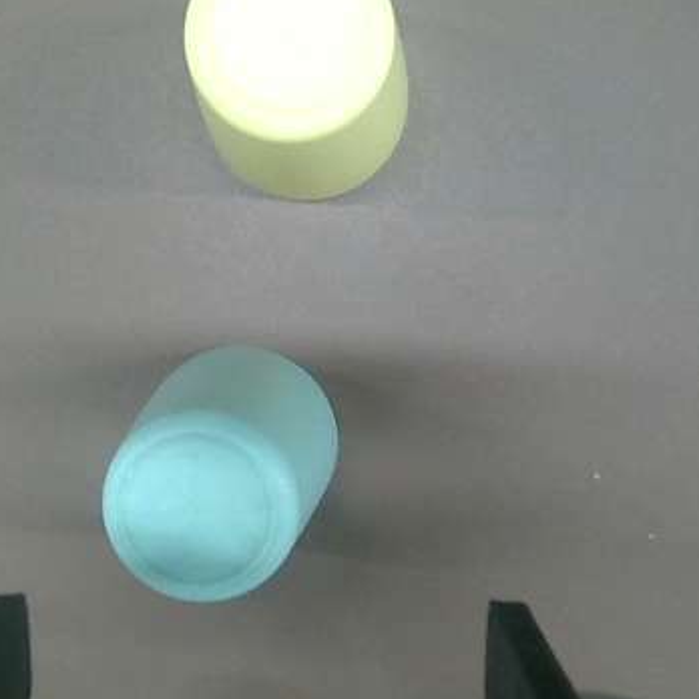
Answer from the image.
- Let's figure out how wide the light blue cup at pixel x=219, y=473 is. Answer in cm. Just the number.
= 5.7
